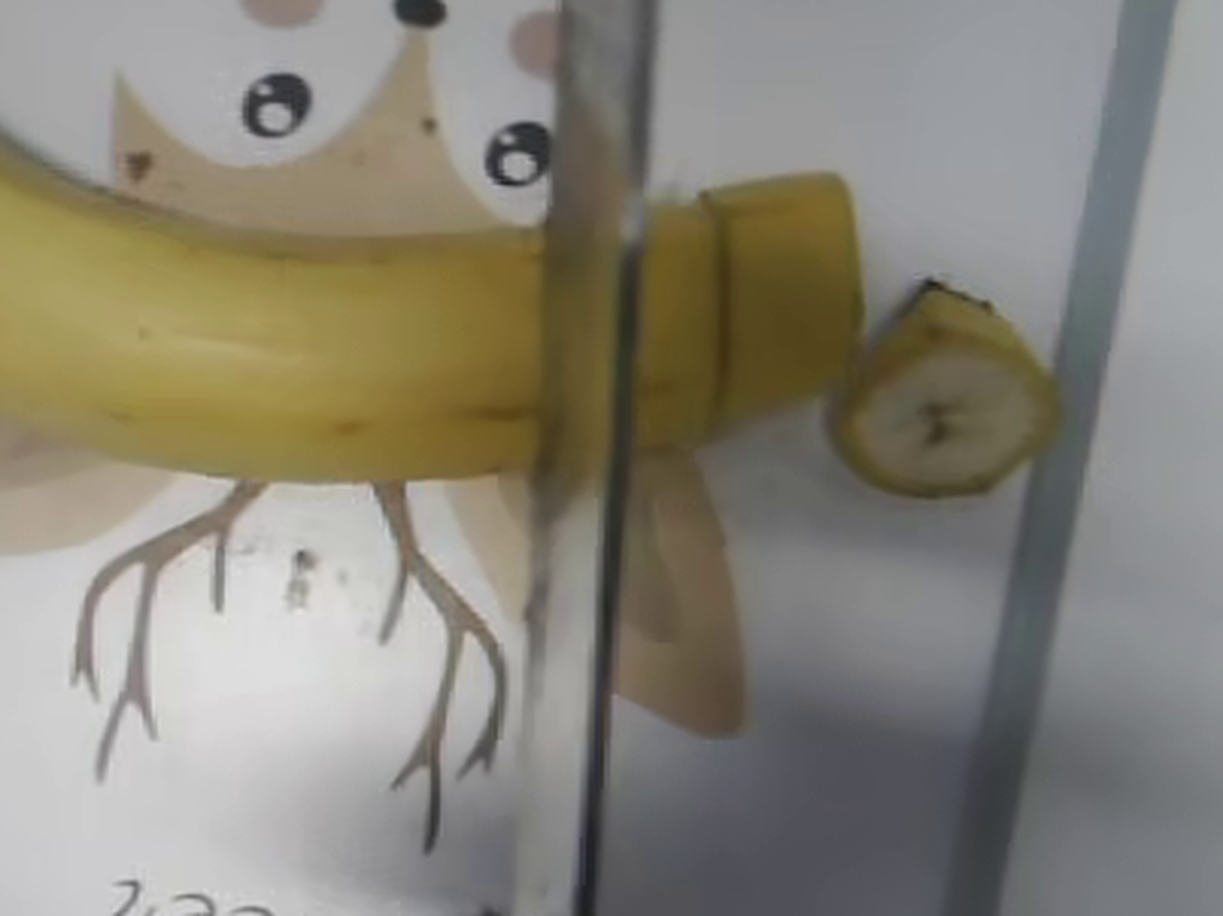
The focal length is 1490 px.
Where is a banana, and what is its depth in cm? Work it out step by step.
Location: (945, 404)
Edge pixels: (883, 486), (1014, 331)
Size in pixels = sqrt((1014 - 883)^2 + (486 - 331)^2) = 203 px
True size ≈ 2.8 cm
Distance from the camera = focal length * true size / size in pixels = 1490 * 2.8 / 203 = 20.6 cm
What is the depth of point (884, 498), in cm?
22.7
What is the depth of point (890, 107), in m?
0.227
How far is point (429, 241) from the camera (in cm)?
20.2
